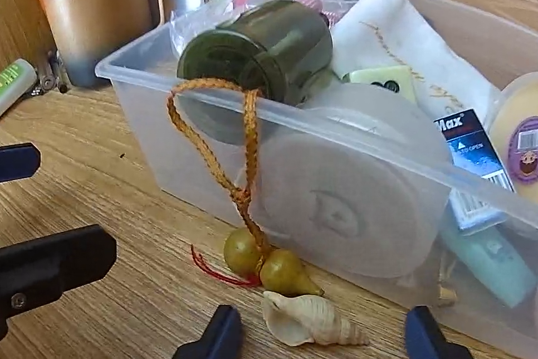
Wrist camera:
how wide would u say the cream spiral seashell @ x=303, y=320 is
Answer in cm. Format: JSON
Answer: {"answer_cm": 1.6}
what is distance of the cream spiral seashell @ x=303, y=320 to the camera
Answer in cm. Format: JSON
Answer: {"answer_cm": 11.5}
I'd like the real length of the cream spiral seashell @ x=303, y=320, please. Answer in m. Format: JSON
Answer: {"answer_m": 0.034}
